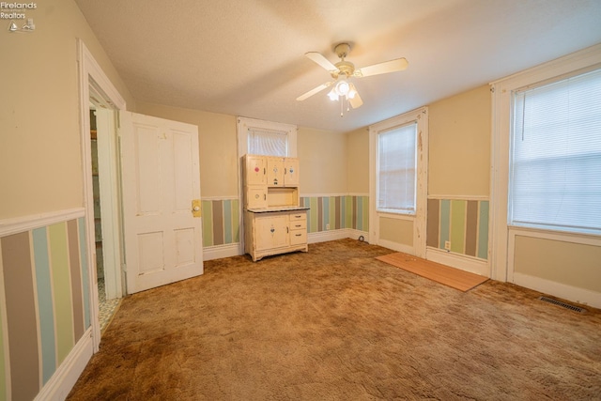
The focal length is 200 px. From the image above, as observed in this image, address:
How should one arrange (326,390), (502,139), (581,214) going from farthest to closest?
(502,139), (581,214), (326,390)

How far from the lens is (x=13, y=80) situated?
36.4 inches

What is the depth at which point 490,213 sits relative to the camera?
2.62 meters

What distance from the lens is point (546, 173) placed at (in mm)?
2264

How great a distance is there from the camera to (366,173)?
446 cm

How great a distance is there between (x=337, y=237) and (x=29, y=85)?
15.2ft

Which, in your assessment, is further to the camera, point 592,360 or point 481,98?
point 481,98

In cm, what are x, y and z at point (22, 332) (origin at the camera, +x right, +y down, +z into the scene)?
(-127, 60, 93)

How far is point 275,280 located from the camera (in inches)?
105

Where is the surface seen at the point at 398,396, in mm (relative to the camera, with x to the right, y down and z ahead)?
(552, 1104, 1142)

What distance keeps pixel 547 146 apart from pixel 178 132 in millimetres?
4347

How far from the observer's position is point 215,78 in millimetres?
2424

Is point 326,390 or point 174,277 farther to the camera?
point 174,277

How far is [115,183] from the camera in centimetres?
225

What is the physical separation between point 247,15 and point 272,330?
253 centimetres

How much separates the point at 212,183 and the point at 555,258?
4.57 m

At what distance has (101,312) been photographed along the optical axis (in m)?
2.01

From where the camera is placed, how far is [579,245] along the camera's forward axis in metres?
2.04

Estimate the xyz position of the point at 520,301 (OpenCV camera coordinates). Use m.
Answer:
(2.27, 1.05, 2.09)

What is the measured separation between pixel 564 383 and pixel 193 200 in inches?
141

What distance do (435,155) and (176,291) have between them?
4.12 m

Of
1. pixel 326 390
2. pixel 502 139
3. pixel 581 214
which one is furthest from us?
pixel 502 139

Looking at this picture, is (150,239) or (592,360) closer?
(592,360)
